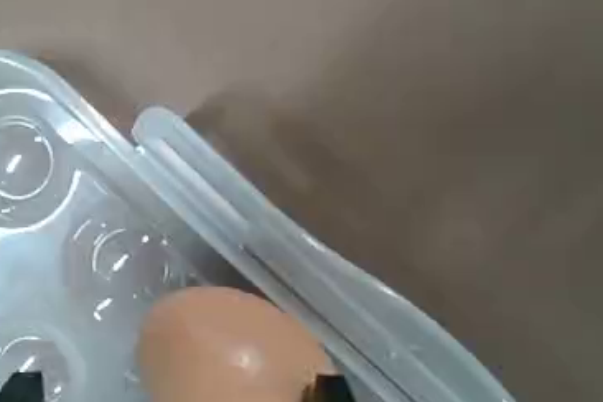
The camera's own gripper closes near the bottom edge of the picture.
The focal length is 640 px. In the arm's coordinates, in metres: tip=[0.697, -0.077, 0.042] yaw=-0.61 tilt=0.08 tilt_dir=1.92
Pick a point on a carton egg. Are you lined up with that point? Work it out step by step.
Carton egg: at (229, 378)
Where the gripper would land: (185, 384)
Gap right in the image ≈ 0.011 m
Gap up in the image ≈ 0.003 m
Image right, in the arm's axes = (cos(yaw), sin(yaw)) = (cos(-0.61), sin(-0.61)) = (0.820, -0.573)
Image up, in the arm's axes = (-sin(yaw), cos(yaw)) = (0.573, 0.820)
Move = gap right * image right + gap up * image up = 0.011 * (0.820, -0.573) + 0.003 * (0.573, 0.820) = (0.011, -0.004) m
New position = tip + move = (0.697, -0.077) + (0.011, -0.004) = (0.708, -0.081) m
Distance to move = sqrt(0.011^2 + (-0.004)^2) = 0.012 m
Lined up (within 0.02 m)? 0.012 < 0.02, so yes
